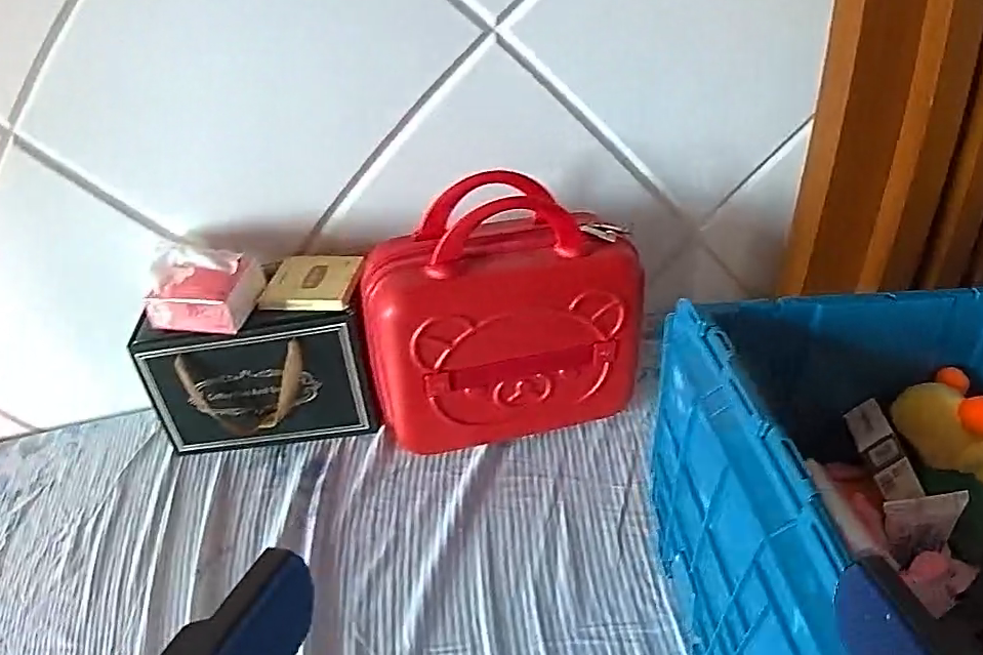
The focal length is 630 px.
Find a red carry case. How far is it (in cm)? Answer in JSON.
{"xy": [502, 337], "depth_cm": 63.9}
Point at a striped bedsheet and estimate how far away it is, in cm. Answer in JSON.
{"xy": [465, 654], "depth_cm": 54.5}
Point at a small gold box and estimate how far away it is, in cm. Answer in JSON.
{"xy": [311, 282], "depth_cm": 66.1}
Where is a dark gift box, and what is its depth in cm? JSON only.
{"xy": [257, 384], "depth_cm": 66.0}
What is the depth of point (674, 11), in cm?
68.1
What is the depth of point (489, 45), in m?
0.647
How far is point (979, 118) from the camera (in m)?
0.745
